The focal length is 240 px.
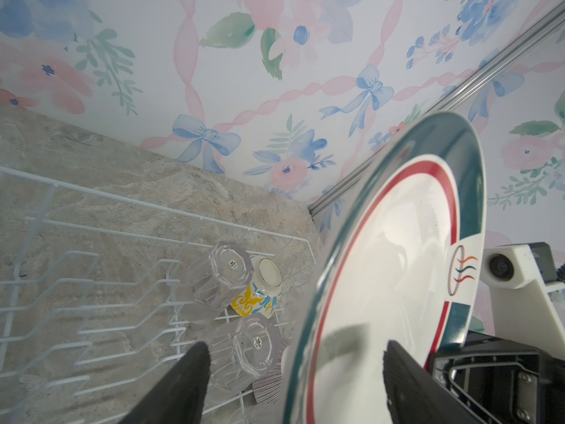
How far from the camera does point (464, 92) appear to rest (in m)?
0.650

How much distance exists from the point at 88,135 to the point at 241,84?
0.265 meters

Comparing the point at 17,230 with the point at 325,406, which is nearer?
the point at 325,406

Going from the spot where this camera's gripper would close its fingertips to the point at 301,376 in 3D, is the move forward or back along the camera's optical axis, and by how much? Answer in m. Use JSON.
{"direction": "back", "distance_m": 0.035}

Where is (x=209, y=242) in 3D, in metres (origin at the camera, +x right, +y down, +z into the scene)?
(-0.138, 0.055, 0.466)

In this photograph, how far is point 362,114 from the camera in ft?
2.070

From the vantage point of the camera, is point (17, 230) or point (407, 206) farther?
point (17, 230)

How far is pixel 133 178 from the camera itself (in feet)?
1.391

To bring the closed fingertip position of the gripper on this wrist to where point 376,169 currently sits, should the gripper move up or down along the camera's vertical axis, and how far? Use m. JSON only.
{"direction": "up", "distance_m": 0.065}

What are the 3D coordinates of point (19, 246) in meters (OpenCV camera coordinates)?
(-0.286, 0.035, 0.277)

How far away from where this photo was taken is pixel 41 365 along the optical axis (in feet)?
0.783

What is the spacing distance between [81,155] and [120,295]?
21.7 cm

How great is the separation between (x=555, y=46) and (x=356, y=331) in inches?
35.27

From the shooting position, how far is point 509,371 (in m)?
0.152

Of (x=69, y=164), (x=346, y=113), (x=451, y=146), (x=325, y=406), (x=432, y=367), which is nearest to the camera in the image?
(x=325, y=406)

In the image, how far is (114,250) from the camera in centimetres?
34.0

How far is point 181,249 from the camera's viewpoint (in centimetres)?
40.1

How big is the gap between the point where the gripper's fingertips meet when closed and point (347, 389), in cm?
3.0

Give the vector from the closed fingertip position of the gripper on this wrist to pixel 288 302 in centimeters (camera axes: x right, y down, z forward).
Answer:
(0.9, 13.9, 43.8)

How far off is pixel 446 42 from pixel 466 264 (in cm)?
60.4

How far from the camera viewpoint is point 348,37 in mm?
456

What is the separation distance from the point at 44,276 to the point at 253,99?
16.07 inches

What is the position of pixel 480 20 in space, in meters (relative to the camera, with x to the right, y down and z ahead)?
(0.449, -0.404, 0.516)

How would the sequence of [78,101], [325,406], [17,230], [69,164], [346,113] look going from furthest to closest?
[346,113], [78,101], [69,164], [17,230], [325,406]

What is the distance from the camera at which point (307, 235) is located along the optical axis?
0.765 m

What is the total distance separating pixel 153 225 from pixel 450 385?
41.9cm

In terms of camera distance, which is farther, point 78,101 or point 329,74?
point 329,74
